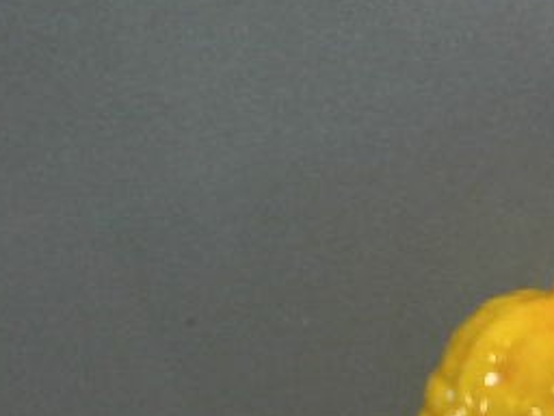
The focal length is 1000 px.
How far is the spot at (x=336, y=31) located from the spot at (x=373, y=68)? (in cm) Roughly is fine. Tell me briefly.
Looks like 1cm.

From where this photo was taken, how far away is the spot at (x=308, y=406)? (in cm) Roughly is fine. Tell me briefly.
Close to 18cm.

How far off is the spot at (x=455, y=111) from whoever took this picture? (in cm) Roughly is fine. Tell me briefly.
About 17cm.

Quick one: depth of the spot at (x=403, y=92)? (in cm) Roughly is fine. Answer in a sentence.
It's 17cm away.

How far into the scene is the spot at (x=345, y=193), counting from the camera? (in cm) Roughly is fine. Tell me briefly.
Somewhere near 17cm.

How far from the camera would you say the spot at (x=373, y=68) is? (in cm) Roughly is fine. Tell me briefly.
About 17cm.

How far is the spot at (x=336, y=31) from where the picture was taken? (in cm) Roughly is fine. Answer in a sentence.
I'd say 17cm.

